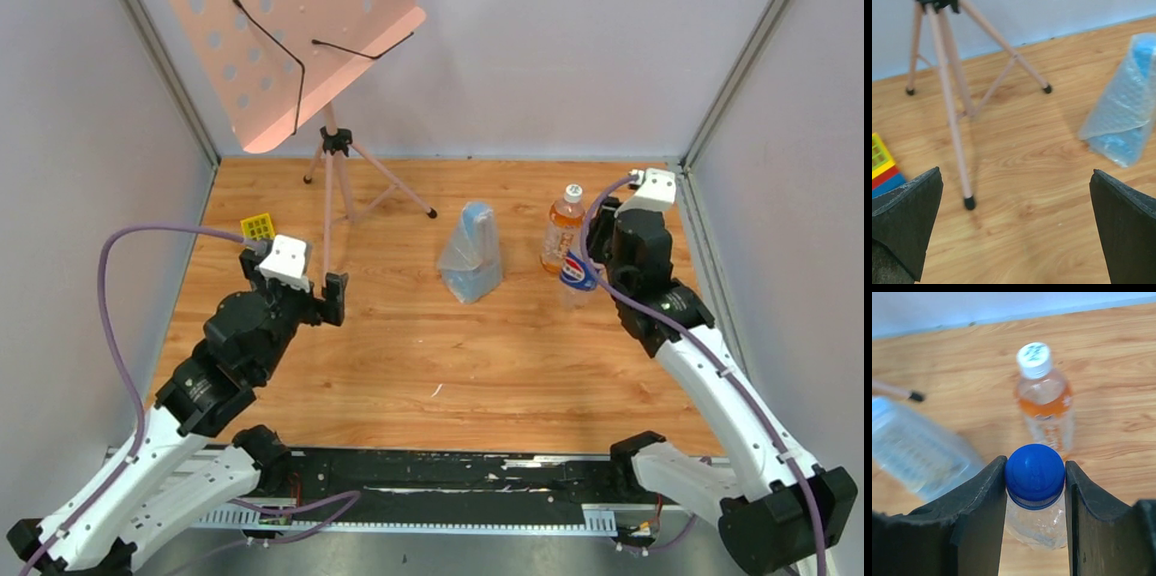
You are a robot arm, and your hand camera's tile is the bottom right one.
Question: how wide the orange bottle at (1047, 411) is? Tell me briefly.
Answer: The width of the orange bottle at (1047, 411) is 6.1 centimetres.

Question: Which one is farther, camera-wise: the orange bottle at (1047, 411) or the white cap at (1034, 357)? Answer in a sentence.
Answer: Ranking the orange bottle at (1047, 411) and the white cap at (1034, 357) by depth, the farther comes out as the orange bottle.

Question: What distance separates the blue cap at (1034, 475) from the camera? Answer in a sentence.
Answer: The camera sees the blue cap at (1034, 475) at a depth of 11.9 centimetres.

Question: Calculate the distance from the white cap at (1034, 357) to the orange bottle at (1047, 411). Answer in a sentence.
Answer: The estimated distance from the orange bottle at (1047, 411) to the white cap at (1034, 357) is 6.1 centimetres.

